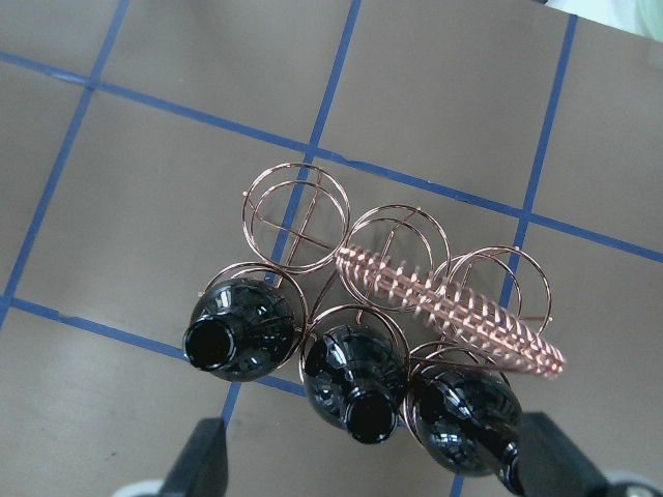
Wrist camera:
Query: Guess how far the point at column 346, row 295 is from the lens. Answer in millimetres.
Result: Roughly 487 mm
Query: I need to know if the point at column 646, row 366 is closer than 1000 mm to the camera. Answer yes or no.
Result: Yes
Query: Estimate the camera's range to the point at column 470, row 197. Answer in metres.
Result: Roughly 0.51 m
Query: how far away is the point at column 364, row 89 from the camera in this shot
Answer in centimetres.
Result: Roughly 52 cm
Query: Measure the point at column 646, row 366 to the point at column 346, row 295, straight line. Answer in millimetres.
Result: Roughly 318 mm
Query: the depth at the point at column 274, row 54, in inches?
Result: Roughly 20 in
